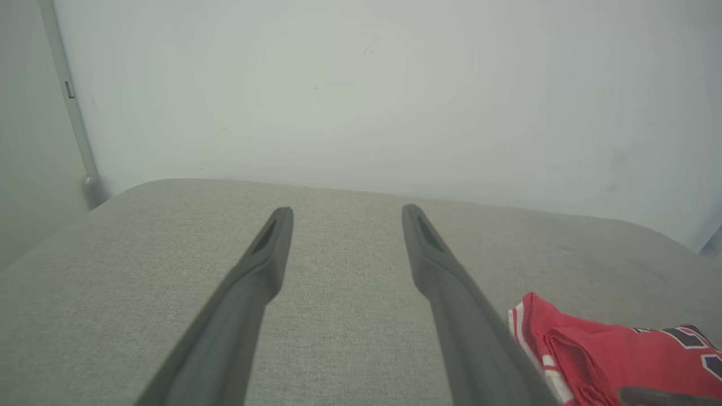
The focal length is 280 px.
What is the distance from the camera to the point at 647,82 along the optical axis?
0.645 metres

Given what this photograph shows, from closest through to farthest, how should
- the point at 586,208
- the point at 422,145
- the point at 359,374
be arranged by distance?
the point at 359,374, the point at 422,145, the point at 586,208

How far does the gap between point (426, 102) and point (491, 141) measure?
19.6cm

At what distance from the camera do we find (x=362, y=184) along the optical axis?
716 mm

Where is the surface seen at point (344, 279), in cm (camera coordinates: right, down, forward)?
(-1.9, 9.4, 29.9)

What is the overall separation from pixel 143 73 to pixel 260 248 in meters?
0.727

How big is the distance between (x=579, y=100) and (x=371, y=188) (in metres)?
0.546

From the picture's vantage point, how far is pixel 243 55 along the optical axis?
1.900 ft

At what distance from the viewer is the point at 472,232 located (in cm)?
42.9

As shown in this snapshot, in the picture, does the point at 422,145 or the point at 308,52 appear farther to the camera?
the point at 422,145

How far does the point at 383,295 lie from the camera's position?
0.941 feet

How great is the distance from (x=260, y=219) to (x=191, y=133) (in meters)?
0.413

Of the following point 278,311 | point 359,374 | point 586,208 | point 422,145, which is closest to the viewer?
point 359,374

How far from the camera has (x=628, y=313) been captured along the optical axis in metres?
0.311

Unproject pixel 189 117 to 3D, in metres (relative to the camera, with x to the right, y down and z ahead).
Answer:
(-0.403, -0.176, 0.632)

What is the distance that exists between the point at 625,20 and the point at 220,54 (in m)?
0.894

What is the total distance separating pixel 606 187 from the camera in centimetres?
76.7

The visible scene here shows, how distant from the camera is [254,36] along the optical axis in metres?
0.565

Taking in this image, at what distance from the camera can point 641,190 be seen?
30.67 inches

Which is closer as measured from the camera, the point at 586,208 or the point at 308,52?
the point at 308,52

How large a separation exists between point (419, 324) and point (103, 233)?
388 millimetres

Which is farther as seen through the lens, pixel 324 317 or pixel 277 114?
pixel 277 114

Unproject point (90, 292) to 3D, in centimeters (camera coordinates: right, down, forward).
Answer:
(-25.6, 9.4, 24.6)
